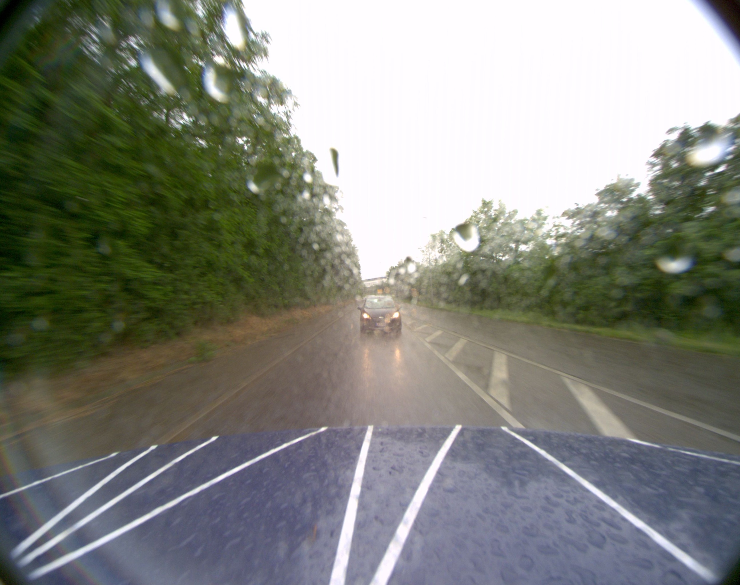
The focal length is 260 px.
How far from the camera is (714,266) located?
8329mm

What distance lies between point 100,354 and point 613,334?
13466 mm

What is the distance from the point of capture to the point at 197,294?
7586 mm

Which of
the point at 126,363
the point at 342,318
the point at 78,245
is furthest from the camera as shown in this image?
the point at 342,318

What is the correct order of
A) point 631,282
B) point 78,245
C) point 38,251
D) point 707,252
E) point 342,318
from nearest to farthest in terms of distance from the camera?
1. point 38,251
2. point 78,245
3. point 707,252
4. point 631,282
5. point 342,318

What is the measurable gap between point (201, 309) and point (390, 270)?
229 feet

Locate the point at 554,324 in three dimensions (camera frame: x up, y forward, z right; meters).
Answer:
(-1.35, 12.32, 8.65)

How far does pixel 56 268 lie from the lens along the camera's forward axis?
13.6ft

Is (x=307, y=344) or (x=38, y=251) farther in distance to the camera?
(x=307, y=344)

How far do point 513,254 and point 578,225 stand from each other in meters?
6.12

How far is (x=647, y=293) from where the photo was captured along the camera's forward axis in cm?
851

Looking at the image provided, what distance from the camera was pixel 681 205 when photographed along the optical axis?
29.5ft

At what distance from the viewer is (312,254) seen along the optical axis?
2636 cm

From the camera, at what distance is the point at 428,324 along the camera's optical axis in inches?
535

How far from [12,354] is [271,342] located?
19.8ft

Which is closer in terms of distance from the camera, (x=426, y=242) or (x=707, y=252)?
(x=707, y=252)

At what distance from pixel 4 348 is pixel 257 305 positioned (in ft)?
29.5

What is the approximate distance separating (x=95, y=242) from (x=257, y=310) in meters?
7.56

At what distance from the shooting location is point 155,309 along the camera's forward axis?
5991mm

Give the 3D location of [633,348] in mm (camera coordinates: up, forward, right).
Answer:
(-1473, 7288, 7351)

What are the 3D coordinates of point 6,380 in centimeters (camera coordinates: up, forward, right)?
(-121, 371, -520)

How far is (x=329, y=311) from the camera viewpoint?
2484cm

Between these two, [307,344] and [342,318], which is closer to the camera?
[307,344]
